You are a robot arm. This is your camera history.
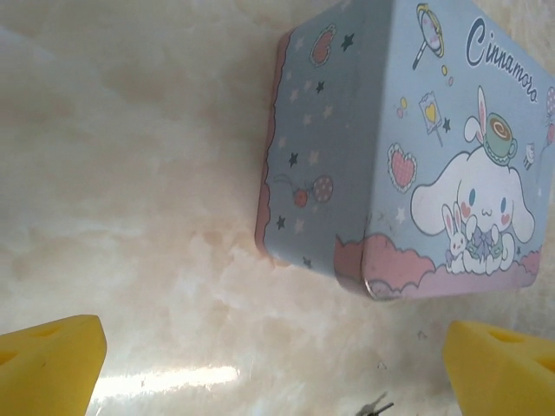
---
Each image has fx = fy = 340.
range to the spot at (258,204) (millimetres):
181
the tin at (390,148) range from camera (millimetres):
122
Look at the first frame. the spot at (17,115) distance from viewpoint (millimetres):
121
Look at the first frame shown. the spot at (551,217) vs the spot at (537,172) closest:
spot at (537,172)
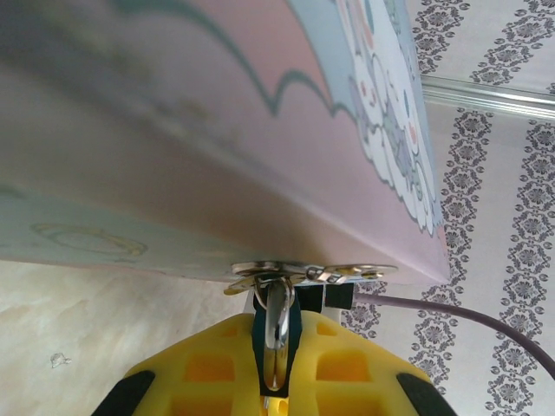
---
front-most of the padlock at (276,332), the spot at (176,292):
padlock at (276,332)
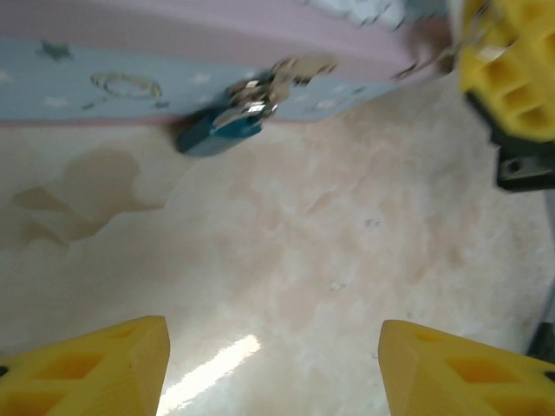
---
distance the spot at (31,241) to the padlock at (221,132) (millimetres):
69
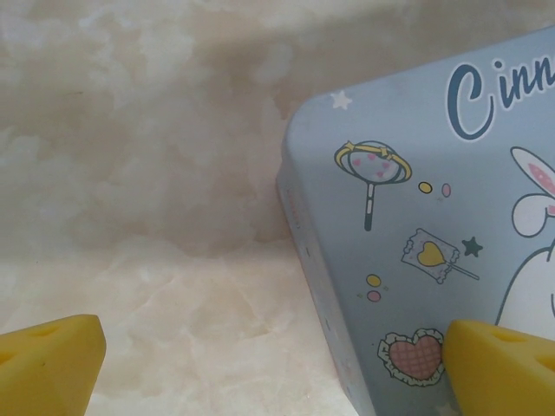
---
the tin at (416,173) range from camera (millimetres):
97
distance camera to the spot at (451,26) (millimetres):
187
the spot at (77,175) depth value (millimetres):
166
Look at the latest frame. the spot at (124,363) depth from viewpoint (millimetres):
158
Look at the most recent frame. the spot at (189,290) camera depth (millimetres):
164
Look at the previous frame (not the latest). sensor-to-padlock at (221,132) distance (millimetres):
121
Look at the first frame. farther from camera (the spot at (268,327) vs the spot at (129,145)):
spot at (268,327)
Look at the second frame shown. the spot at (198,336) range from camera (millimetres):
78
